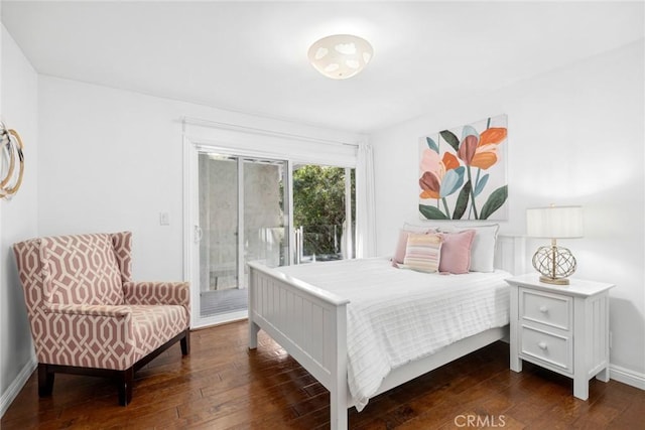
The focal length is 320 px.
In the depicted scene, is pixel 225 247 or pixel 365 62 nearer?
pixel 365 62

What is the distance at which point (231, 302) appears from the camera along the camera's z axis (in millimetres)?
3648

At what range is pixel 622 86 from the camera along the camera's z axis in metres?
2.23

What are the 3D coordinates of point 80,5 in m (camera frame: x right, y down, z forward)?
(-1.36, -1.18, 1.78)

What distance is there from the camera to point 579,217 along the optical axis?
2172mm

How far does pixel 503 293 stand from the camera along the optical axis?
2.47 meters

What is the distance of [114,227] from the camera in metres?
2.86

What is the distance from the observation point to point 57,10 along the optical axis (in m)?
1.82

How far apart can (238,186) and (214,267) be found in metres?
0.95

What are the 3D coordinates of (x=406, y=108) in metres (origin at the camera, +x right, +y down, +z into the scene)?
(0.92, -1.17, 3.47)

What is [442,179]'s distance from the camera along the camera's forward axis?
3469 mm

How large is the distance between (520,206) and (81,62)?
12.4ft

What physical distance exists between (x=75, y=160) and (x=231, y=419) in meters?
2.46

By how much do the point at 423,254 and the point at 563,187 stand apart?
120 centimetres

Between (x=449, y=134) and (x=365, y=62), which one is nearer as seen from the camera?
(x=365, y=62)

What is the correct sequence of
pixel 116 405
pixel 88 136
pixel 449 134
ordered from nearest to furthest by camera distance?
pixel 116 405 → pixel 88 136 → pixel 449 134

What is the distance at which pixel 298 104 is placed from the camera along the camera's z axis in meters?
3.32

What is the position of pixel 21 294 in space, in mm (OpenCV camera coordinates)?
(-2145, 568, 2256)

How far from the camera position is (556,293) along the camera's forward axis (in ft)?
6.97

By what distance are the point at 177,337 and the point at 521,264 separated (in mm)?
2928

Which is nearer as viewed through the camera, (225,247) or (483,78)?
(483,78)

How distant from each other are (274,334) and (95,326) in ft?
3.81

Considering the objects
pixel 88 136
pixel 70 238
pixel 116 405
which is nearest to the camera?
pixel 116 405
